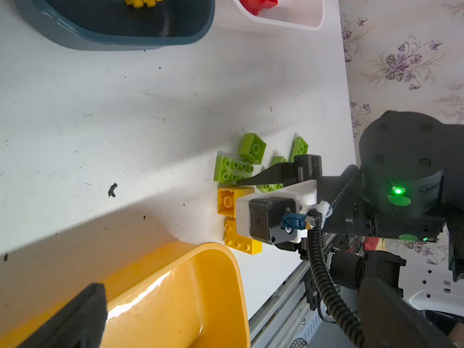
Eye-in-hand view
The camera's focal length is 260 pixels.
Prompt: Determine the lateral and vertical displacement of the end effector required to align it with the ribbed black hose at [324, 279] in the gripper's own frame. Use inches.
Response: Go 2.0 inches to the right and 1.9 inches down.

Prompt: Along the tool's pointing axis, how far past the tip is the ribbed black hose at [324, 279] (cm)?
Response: About 4.2 centimeters along the axis.

